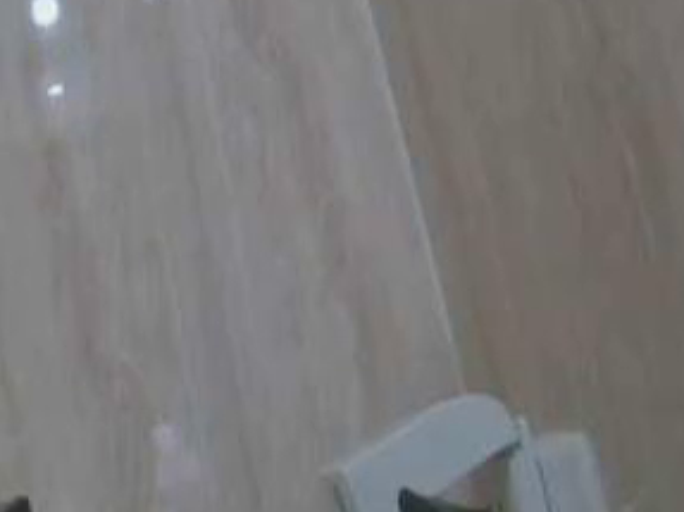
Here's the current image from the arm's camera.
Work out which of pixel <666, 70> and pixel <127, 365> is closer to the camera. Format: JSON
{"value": "pixel <666, 70>"}
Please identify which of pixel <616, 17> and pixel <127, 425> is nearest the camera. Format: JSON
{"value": "pixel <616, 17>"}
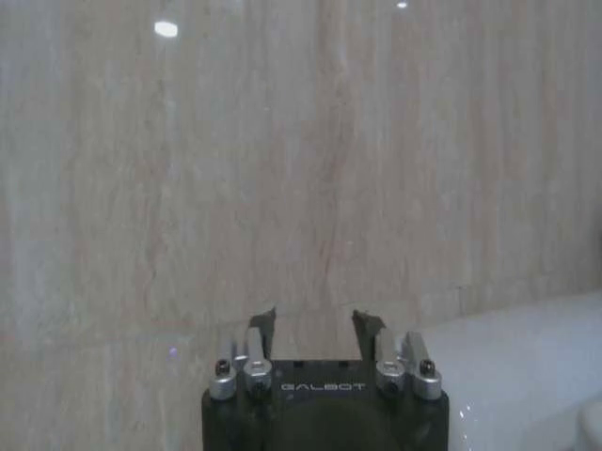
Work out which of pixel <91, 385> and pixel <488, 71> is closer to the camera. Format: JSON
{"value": "pixel <91, 385>"}
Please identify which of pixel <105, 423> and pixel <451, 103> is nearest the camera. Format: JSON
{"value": "pixel <105, 423>"}
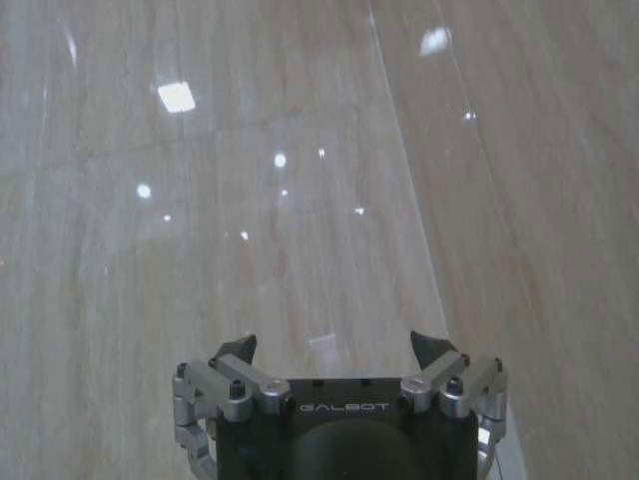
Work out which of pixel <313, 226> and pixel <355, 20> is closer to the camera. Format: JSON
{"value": "pixel <313, 226>"}
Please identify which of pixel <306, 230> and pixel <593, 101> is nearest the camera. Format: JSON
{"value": "pixel <593, 101>"}
